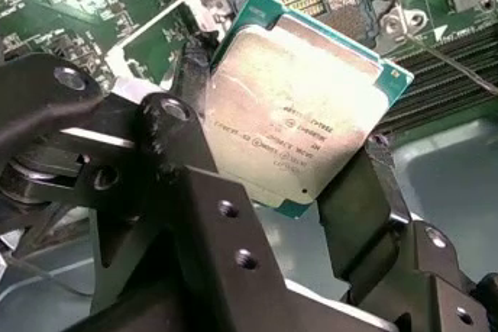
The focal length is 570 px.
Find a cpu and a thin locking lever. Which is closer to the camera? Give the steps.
Cpu: at (297, 110), depth: about 14.2 cm
Thin locking lever: at (456, 67), depth: about 27.7 cm
Comparison: 14.2 < 27.7
Closer: cpu
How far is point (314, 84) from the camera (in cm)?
14.0
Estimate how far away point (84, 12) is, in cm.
26.8
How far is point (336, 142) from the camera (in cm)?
14.4
